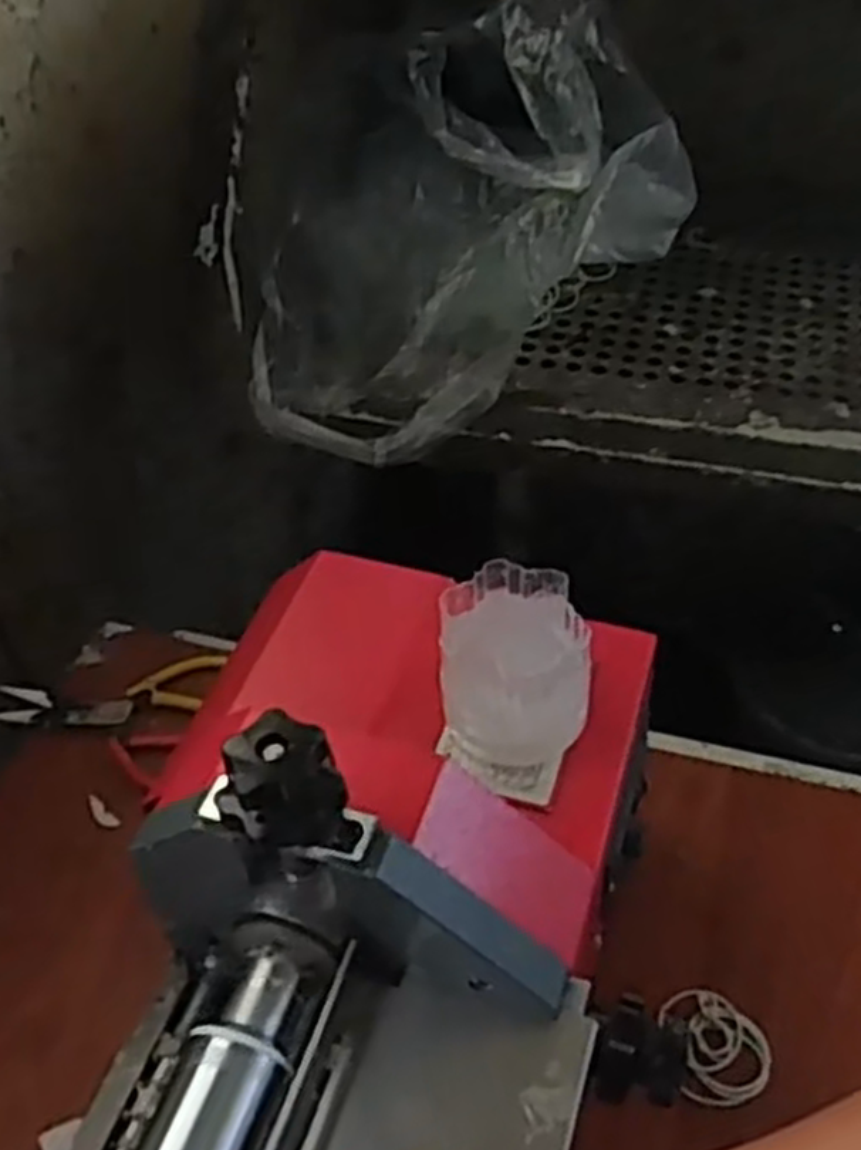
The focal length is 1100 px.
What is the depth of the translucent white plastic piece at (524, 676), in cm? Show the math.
Opposite edges: (515, 563), (515, 767)
Real span ≈ 10.1 cm
Span in the image = 767 - 563 = 204 px
Distance from the camera = focal length · real span / span in the image = 1100 · 10.1 / 204 = 54.5 cm
